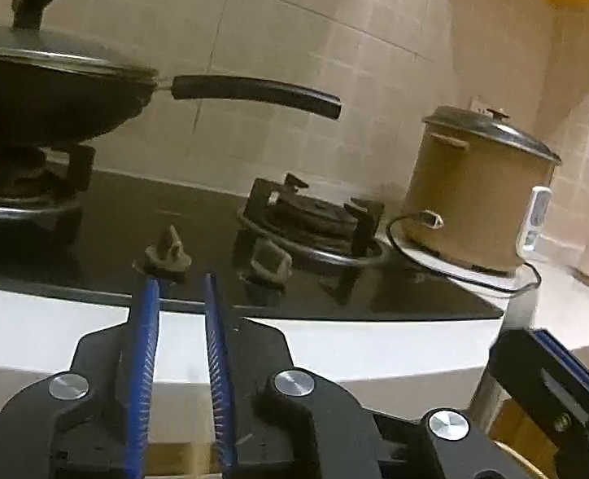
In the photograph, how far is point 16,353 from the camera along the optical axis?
0.789 ft

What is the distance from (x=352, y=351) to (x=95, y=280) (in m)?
0.206

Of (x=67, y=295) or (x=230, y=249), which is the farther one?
(x=230, y=249)

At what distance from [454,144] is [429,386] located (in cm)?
49.5

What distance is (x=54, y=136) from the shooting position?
1.410 feet

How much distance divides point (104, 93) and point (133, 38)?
0.386 meters

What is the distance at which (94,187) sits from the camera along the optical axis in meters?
0.592

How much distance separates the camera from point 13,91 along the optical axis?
1.151ft

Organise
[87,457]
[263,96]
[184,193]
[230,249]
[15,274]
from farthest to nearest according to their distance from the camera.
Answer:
[184,193]
[230,249]
[263,96]
[15,274]
[87,457]

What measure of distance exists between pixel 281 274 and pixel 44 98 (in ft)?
0.849

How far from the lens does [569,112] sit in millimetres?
1196

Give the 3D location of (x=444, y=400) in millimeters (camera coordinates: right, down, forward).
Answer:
(137, 143, 417)

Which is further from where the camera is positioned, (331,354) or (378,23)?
(378,23)

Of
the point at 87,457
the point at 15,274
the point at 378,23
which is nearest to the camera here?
the point at 87,457

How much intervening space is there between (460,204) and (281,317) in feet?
1.621

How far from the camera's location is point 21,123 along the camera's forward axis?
39.1 centimetres

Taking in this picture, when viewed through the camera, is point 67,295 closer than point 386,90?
Yes

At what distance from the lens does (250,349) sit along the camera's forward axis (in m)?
0.096

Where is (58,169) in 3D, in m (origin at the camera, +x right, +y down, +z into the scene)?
(-0.264, -0.075, 0.515)

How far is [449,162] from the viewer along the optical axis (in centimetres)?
80.3

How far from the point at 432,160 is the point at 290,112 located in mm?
279

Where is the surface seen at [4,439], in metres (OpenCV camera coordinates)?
(-0.040, 0.031, 0.061)

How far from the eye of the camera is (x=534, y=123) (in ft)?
4.231
